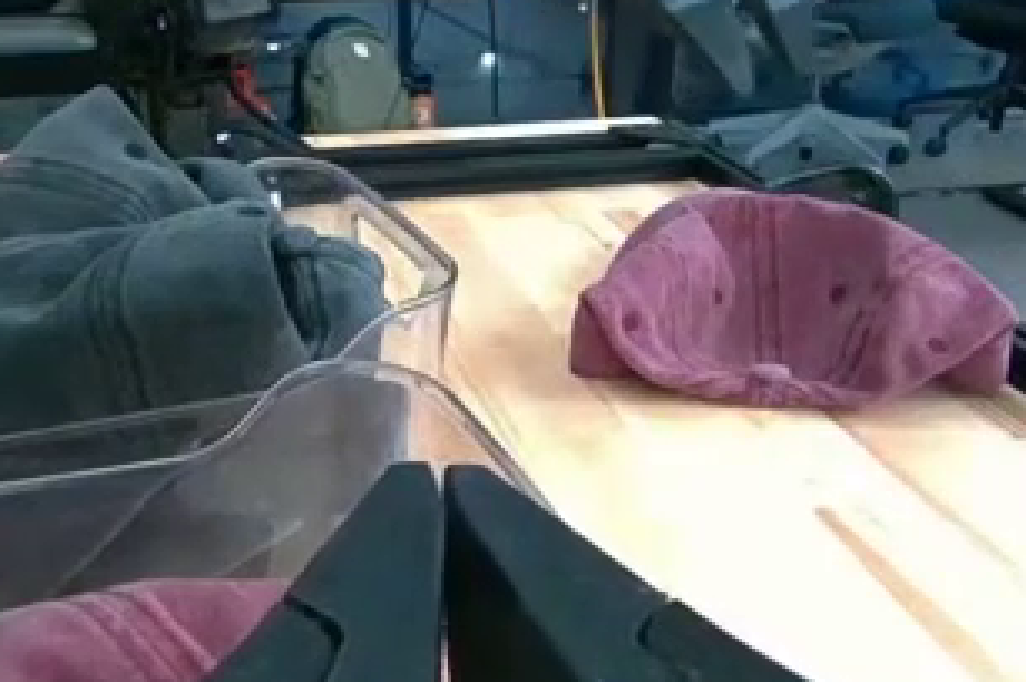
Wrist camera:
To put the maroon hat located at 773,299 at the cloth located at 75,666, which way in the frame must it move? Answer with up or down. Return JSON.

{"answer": "down"}

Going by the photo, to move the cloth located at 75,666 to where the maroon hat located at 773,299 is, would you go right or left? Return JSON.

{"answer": "right"}

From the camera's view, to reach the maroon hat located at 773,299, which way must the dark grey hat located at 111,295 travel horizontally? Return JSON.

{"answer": "right"}

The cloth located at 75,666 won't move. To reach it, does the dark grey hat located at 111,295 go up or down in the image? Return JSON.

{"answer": "down"}

